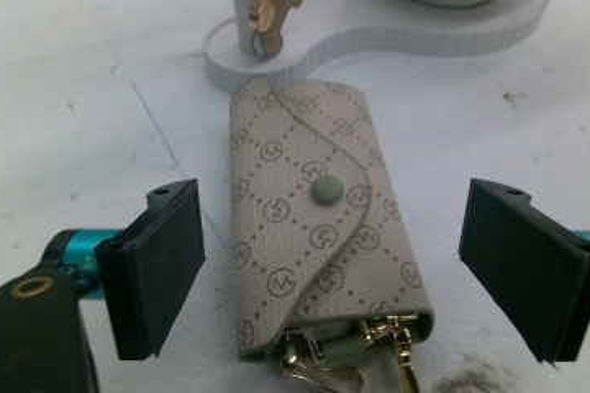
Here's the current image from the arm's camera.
- How wide is the beige monogrammed key pouch where the fingers would close on it?
- ~0.056 m
- Estimate the distance that separates the grey-green snap button at (326, 185) and the beige monogrammed key pouch at (330, 282).
- ~0.030 m
